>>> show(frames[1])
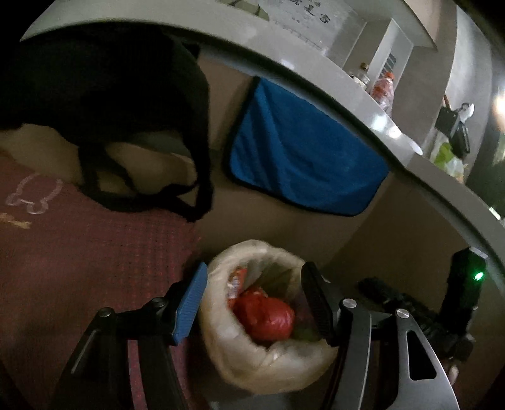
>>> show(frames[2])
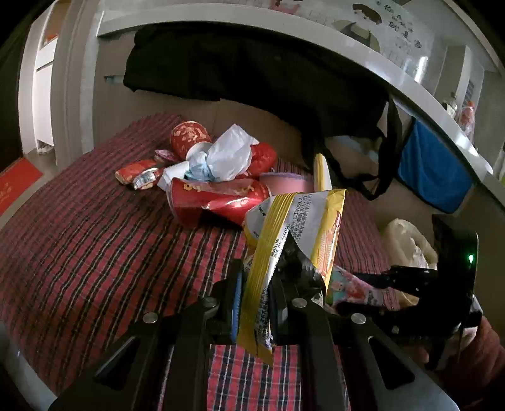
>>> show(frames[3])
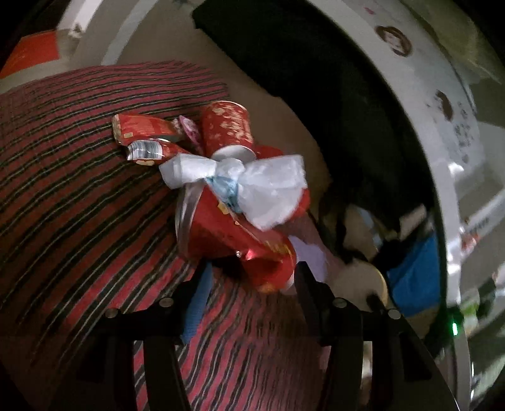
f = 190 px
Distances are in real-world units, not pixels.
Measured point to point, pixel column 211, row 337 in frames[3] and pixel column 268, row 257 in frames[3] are 8.1 cm apart.
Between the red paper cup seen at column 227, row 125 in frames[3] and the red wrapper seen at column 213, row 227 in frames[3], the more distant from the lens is the red paper cup.
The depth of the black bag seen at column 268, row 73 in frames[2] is 31.2 cm.
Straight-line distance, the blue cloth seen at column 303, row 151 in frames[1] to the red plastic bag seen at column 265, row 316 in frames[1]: 25.9 cm.
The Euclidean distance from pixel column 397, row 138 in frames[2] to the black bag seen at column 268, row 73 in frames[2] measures 29.5 cm.
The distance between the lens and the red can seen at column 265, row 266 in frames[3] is 13.8 cm.
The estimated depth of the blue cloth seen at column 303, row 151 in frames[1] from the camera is 30.0 cm.
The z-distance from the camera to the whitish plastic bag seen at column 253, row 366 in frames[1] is 16.6 cm.
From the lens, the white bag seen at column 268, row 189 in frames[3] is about 17.5 cm away.
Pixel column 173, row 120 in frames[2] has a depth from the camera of 39.6 cm.
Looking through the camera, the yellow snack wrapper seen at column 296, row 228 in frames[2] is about 10.2 cm away.
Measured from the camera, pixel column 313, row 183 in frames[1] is 34.2 cm away.
